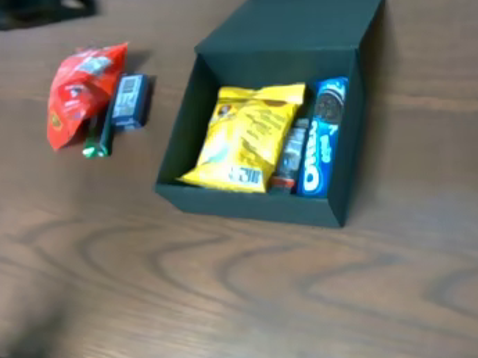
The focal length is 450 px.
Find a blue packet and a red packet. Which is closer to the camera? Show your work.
Blue packet: pixel (315, 172), depth ~ 47.7 cm
Red packet: pixel (87, 75), depth ~ 61.3 cm
Compare the depths: 47.7 < 61.3
Closer: blue packet
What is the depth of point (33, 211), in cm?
62.5
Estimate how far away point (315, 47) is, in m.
0.495
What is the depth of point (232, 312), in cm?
49.9
